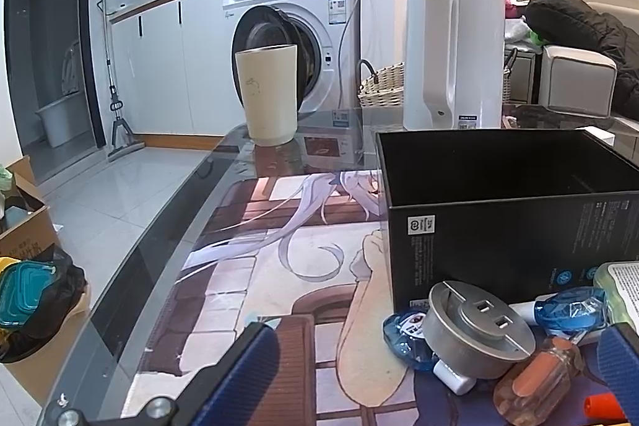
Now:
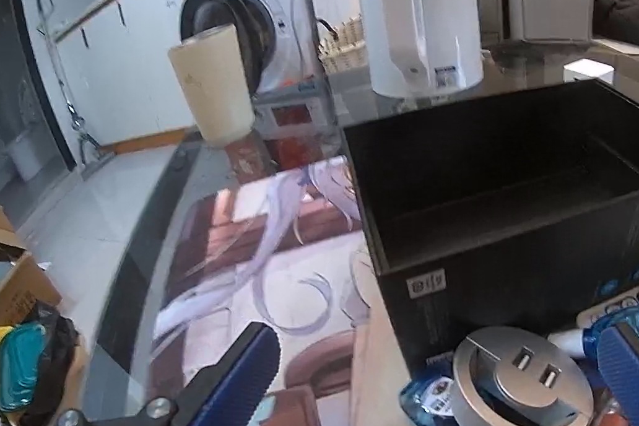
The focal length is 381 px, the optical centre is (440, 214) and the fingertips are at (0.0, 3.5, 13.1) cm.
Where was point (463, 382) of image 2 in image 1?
[436, 306]
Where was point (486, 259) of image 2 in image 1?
[467, 220]
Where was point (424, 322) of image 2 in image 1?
[413, 262]
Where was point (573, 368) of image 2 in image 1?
[524, 326]
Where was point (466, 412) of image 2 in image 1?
[434, 331]
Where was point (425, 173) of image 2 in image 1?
[436, 182]
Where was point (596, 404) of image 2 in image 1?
[537, 348]
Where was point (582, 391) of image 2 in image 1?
[527, 338]
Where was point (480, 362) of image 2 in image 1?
[451, 301]
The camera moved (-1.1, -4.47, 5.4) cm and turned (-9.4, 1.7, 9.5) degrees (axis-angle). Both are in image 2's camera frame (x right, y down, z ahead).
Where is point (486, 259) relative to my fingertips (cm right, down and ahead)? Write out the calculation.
Match in image 1: (467, 220)
Lens distortion: small
Corrected for the turn = (467, 220) rotated by (9.4, -1.7, -9.5) degrees = (451, 154)
Parallax in y = 154 - 259 = -105 px
Pixels from centre = 154 - 214 = -60 px
Depth = (focal length * move down - pixels from centre * move ahead) / parallax = (381 * (-4.47) - (-60) * 5.4) / (-105) = (-1703.07 - (-324)) / (-105) = -1379.07 / (-105) = 13.1 cm
Right of the camera = (x - centre x) * depth / focal length = (486 - 440) * 13.1 / 381 = 1.6 cm
Down from the camera = (y - centre y) * depth / focal length = (259 - 214) * 13.1 / 381 = 1.5 cm
Offset = (right, down, depth) - fingertips = (1.6, 1.5, 13.1) - (0.0, 3.5, 13.1) = (1.6, -2.0, 0.0) cm
Would the fingertips close on that exact spot? no
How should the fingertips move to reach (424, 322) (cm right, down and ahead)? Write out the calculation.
Match in image 1: (413, 262)
Lens distortion: small
Corrected for the turn = (413, 262) rotated by (9.4, -1.7, -9.5) degrees = (405, 204)
Parallax in y = 204 - 322 = -118 px
Pixels from centre = 204 - 214 = -10 px
Depth = (focal length * move down - pixels from centre * move ahead) / parallax = (381 * (-4.47) - (-10) * 5.4) / (-118) = (-1703.07 - (-54)) / (-118) = -1649.07 / (-118) = 14.0 cm
Right of the camera = (x - centre x) * depth / focal length = (424 - 440) * 14.0 / 381 = -0.6 cm
Down from the camera = (y - centre y) * depth / focal length = (322 - 214) * 14.0 / 381 = 4.0 cm
Offset = (right, down, depth) - fingertips = (-0.6, 4.0, 14.0) - (0.0, 3.5, 13.1) = (-0.6, 0.5, 0.9) cm
Would the fingertips close on that exact spot? maybe
